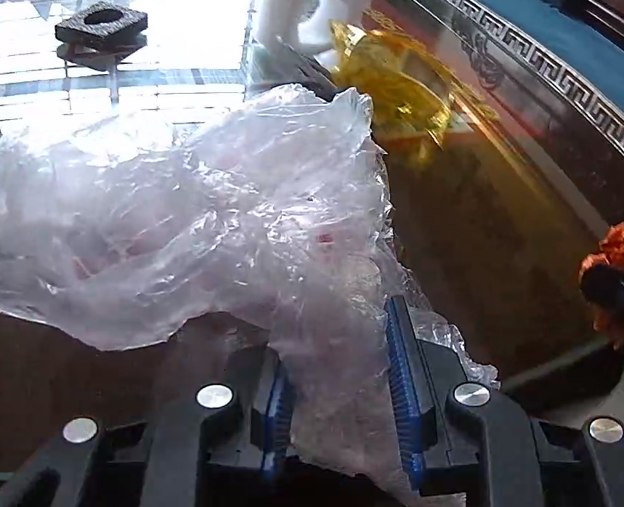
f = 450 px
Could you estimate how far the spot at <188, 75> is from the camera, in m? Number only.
0.316
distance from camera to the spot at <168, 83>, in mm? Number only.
304
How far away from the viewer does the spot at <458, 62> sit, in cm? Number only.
43.7
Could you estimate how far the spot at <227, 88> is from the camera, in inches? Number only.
12.3
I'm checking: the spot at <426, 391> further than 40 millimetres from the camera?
yep
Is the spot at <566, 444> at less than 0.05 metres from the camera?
nope
